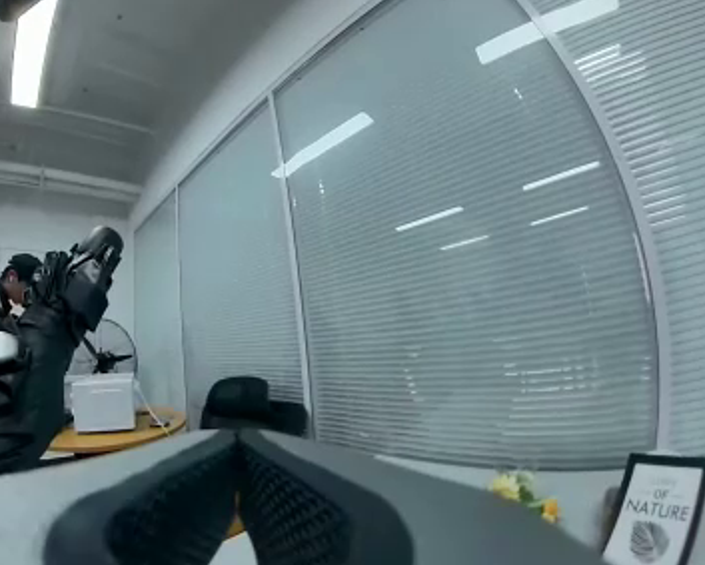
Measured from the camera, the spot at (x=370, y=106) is 1.12 m away.
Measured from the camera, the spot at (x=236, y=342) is 1.46 m away.
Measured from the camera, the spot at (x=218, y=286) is 1.59 m away.
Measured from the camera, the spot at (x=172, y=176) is 2.05 m away.
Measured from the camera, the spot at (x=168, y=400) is 1.87 m away.
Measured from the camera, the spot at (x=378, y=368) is 1.04 m away.
